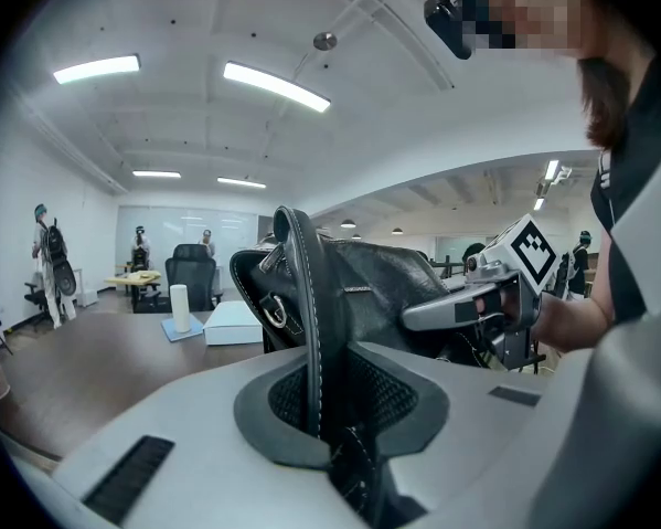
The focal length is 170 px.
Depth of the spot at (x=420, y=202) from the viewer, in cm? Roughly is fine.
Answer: 622 cm.
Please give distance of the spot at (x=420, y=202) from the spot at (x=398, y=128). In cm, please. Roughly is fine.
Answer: 496 cm.
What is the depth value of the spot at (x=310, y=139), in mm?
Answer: 3424 mm.
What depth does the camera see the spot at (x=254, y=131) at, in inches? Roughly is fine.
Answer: 120 in.
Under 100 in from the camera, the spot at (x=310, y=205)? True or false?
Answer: False.
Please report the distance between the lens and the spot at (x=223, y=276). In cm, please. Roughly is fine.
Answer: 460 cm.
